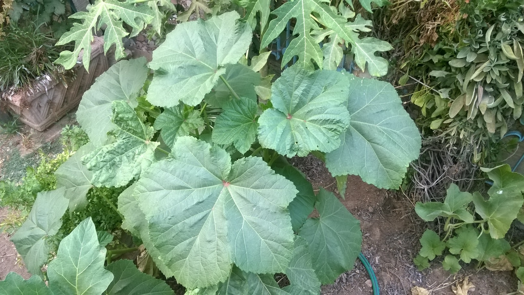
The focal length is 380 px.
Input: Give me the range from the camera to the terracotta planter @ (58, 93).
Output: 1491 millimetres.
